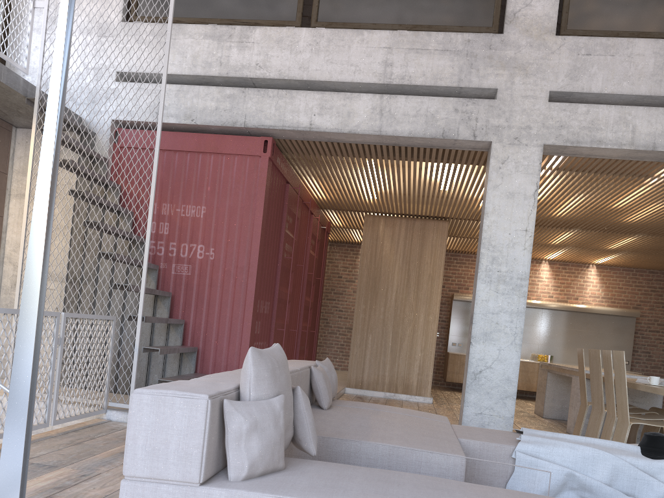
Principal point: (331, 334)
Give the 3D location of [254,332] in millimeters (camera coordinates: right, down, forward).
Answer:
(-916, -20, 6719)

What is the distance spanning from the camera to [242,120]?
638 centimetres

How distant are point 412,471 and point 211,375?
132 centimetres

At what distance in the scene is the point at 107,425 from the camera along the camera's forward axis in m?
5.25

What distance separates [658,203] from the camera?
770 cm

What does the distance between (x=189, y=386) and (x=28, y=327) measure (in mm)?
813

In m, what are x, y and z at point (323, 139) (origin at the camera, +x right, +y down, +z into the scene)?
(-0.10, -2.24, 6.52)

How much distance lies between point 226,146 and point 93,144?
1585 millimetres

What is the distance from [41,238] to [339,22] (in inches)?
198

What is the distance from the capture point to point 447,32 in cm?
608

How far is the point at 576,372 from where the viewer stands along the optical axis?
7.87m

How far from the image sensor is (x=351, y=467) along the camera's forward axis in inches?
107

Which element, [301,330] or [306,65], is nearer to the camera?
[306,65]

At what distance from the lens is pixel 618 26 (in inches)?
234

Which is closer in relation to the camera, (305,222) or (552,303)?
(305,222)

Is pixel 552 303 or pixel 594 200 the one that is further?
pixel 552 303

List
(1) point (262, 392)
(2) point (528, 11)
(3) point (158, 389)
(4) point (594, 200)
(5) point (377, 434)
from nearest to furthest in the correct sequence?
1. (3) point (158, 389)
2. (1) point (262, 392)
3. (5) point (377, 434)
4. (2) point (528, 11)
5. (4) point (594, 200)

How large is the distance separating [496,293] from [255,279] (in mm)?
2652

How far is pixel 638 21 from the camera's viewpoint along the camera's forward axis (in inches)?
233

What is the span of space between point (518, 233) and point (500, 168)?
71 cm

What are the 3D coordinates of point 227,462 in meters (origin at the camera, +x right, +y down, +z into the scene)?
(-0.43, 0.52, 2.33)

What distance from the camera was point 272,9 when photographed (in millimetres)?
6446

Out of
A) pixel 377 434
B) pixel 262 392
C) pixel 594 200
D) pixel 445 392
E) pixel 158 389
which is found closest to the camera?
pixel 158 389
